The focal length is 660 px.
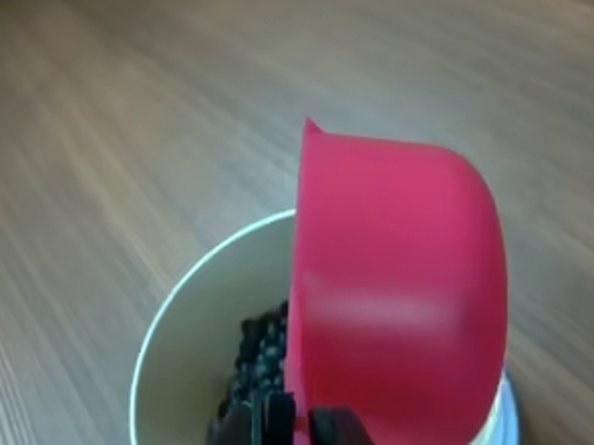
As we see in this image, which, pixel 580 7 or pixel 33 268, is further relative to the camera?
pixel 33 268

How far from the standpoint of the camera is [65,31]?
0.737m

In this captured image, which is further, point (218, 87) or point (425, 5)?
point (218, 87)

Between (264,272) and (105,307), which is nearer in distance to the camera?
(264,272)

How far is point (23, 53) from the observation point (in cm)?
74.4

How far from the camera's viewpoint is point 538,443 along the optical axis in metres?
0.334

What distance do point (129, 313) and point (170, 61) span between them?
0.273 m

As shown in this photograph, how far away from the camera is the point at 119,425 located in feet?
1.396

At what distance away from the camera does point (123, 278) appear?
0.495 meters

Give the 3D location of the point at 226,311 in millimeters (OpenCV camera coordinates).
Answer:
(-38, 48, 355)

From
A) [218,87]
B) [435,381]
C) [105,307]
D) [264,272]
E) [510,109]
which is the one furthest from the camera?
[218,87]

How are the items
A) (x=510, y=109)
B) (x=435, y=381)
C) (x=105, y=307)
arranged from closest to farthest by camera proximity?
(x=435, y=381), (x=510, y=109), (x=105, y=307)

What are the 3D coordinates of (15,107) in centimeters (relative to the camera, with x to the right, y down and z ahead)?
(-29.8, -12.2, 68.4)

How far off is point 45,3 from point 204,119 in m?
0.373

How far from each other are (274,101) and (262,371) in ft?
0.903

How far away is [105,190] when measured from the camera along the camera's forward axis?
0.559m

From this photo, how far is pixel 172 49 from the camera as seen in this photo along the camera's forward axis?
0.642m

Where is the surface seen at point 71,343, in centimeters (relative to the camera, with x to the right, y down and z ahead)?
(-16.4, 8.8, 47.7)

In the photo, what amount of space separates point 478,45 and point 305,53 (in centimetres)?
14.9

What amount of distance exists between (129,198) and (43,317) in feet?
0.378

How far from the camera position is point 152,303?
0.473m

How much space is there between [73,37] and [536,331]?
0.590m

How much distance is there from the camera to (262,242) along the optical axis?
0.345m
